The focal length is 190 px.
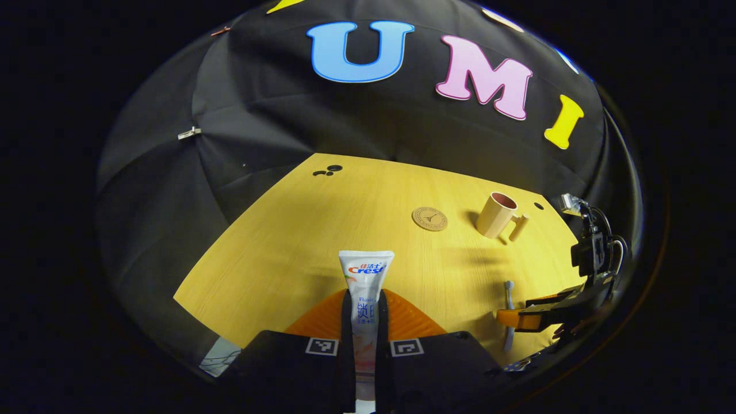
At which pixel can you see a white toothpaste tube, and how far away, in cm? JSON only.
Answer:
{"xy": [365, 287], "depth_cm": 12.5}

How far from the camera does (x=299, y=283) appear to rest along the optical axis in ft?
0.837

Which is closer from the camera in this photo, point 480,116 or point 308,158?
point 480,116

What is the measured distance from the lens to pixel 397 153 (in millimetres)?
651

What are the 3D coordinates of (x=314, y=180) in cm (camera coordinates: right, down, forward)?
(-15.8, -10.4, 52.6)

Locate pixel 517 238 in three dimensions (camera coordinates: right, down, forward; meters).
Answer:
(0.416, 0.086, 0.381)

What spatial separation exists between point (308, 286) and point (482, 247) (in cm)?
37.4

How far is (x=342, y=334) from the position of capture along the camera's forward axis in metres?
0.075

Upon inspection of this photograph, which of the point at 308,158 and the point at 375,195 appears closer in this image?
the point at 375,195

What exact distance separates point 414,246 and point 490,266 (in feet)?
0.596

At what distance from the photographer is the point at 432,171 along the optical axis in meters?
0.666

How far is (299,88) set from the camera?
46.2cm

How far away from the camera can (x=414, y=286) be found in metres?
0.276

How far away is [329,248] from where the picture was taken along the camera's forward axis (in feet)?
1.063

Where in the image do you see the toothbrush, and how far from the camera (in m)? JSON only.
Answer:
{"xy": [508, 287], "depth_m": 0.252}

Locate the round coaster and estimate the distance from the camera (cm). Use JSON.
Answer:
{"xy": [430, 218], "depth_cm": 42.8}

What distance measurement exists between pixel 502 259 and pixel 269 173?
0.845 meters

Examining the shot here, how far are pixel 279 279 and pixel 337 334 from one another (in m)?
0.225

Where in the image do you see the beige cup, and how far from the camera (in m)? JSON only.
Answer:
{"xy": [498, 215], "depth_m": 0.350}

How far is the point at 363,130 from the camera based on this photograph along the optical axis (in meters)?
0.598

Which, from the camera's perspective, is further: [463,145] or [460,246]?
[463,145]
